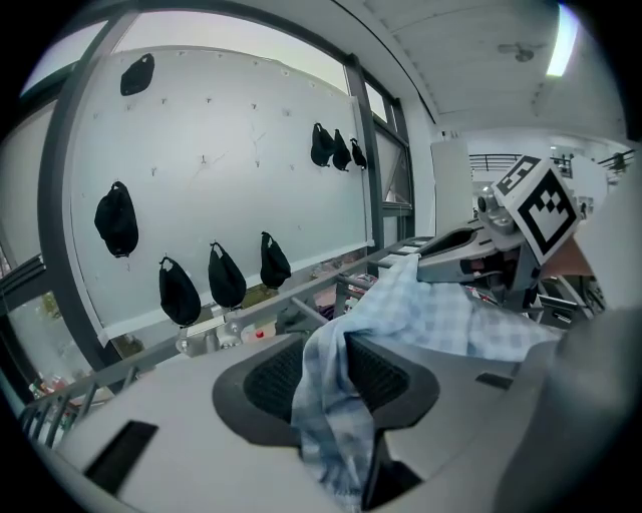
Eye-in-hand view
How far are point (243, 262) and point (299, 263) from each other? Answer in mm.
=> That's roughly 281 millimeters.
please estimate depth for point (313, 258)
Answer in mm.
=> About 835 millimeters from the camera.
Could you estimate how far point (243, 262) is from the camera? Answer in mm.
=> I'd say 587 millimeters.
